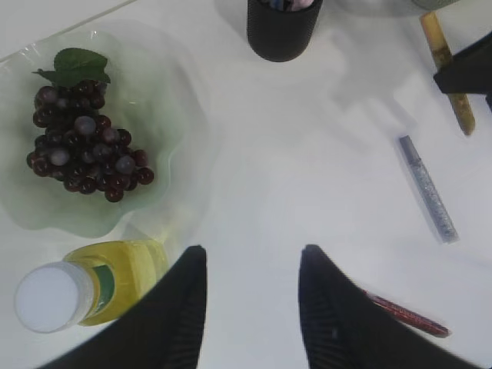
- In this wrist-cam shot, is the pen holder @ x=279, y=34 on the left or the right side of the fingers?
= right
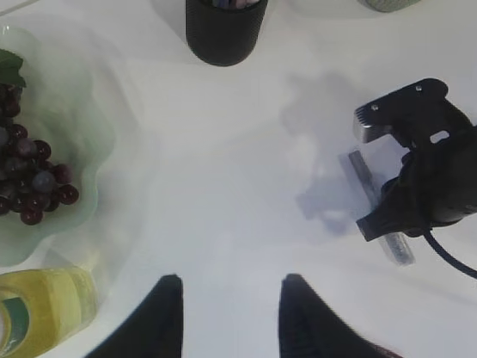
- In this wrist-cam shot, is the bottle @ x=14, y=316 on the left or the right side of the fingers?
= left
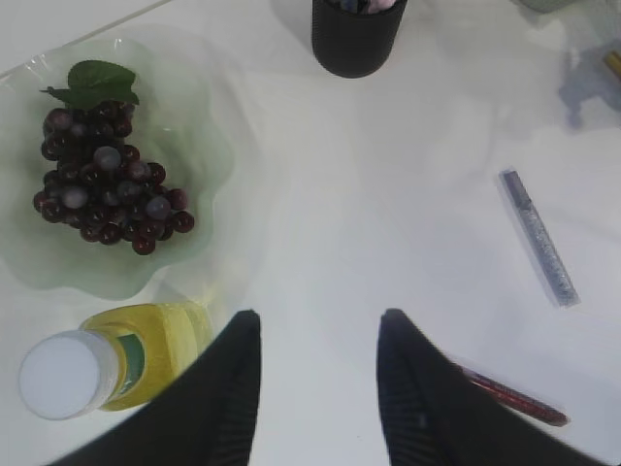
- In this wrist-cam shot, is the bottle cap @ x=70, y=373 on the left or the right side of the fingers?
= left
